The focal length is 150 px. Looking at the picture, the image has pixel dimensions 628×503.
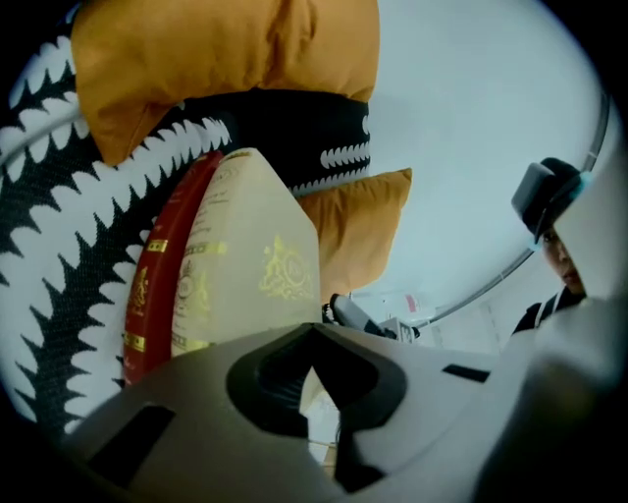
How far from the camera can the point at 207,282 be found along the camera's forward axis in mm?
79

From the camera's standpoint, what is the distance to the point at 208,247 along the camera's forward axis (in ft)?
0.279

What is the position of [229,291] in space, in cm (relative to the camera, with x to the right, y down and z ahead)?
(-5.4, 2.6, 8.6)

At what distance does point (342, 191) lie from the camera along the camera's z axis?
29.0 centimetres

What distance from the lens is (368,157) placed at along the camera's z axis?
0.297 m

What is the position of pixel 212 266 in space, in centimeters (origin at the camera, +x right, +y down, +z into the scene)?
(-6.2, 1.0, 8.1)

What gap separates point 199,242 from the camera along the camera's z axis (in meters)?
0.087

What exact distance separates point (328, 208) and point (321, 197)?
26mm

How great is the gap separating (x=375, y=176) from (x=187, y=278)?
1.177 ft

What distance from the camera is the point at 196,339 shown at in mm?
67

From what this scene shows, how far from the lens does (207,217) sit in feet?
0.304

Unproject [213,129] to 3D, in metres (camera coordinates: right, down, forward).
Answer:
(-0.130, -0.160, 0.140)

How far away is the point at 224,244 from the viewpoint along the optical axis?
0.087 metres

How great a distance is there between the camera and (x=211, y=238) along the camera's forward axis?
0.087m

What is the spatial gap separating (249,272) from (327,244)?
9.52 inches

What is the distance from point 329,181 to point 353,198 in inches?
2.97
